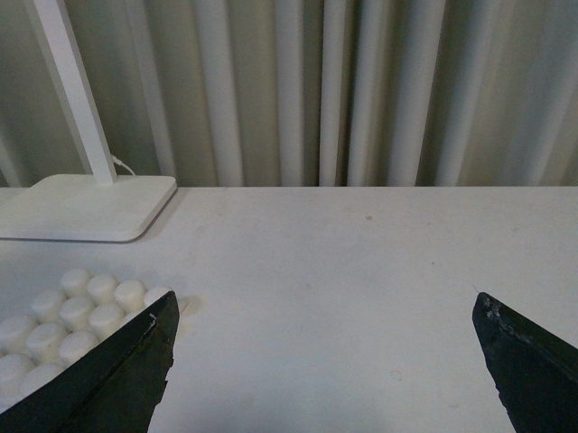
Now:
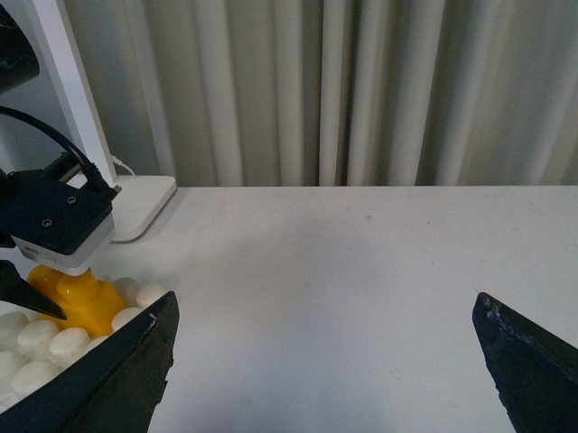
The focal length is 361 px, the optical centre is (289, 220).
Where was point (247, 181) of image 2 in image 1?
[247, 182]
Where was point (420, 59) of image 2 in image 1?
[420, 59]
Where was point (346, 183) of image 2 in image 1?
[346, 184]
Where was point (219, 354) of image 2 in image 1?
[219, 355]
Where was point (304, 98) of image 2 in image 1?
[305, 99]
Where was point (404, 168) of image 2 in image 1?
[404, 168]
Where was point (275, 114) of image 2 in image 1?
[276, 114]
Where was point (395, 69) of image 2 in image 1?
[395, 70]
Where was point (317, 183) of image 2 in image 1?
[317, 184]
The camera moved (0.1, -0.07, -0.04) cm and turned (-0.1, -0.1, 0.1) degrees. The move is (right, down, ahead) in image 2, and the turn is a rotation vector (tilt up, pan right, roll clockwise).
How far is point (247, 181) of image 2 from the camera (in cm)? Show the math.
Same point in image 1: (247, 182)
Lens distortion: small
With the camera's turn undone = (247, 182) rotated by (0.1, 0.1, -0.1) degrees = (248, 181)
Parallax in x = 248 - 247 = 1 px, too small to triangulate
Depth by eye ≈ 61.2 cm
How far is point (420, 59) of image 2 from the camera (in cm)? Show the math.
Same point in image 1: (420, 59)
Lens distortion: small
With the camera's turn undone = (420, 59) rotated by (0.1, 0.1, -0.1) degrees = (421, 58)
Parallax in x = 421 - 420 = 1 px, too small to triangulate
Depth by eye ≈ 46.9 cm
